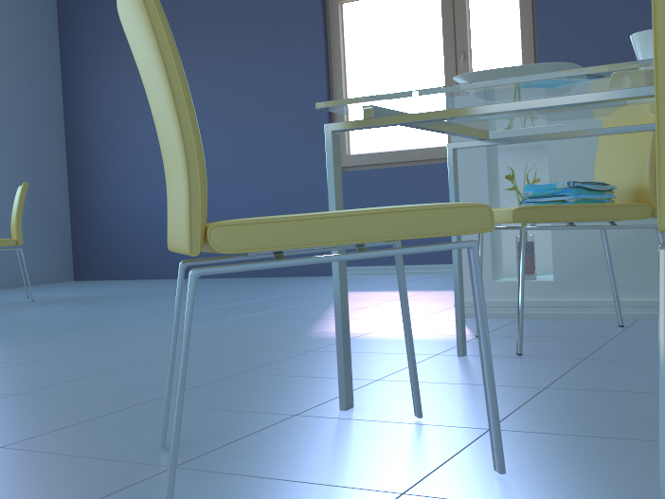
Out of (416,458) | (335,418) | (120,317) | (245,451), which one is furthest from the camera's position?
(120,317)

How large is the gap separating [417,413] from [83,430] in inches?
24.6

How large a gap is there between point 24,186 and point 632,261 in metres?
3.58

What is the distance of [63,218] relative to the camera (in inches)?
273

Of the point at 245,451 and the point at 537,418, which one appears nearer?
the point at 245,451

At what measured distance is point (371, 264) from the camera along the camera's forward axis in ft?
18.5

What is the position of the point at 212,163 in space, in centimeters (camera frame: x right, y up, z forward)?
(-89, 64, 625)

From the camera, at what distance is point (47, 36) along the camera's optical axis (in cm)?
685

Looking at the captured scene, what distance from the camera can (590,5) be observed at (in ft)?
15.9

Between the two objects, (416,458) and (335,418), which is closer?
(416,458)

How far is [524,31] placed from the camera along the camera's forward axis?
509cm

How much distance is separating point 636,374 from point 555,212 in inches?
19.5

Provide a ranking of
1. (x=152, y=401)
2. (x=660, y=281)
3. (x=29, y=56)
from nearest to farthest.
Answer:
(x=660, y=281) < (x=152, y=401) < (x=29, y=56)

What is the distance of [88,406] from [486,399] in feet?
3.23

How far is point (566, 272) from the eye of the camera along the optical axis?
9.22ft

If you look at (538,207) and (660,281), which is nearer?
(660,281)

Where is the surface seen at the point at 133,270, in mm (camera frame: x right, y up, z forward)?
(-1574, -165, 6686)

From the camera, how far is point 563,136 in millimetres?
2009

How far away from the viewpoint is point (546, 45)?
16.4ft

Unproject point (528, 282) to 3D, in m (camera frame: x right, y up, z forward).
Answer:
(0.67, -0.11, 2.88)

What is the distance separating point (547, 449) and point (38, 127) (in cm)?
621

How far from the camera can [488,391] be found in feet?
3.78

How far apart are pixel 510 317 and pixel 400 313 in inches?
19.3
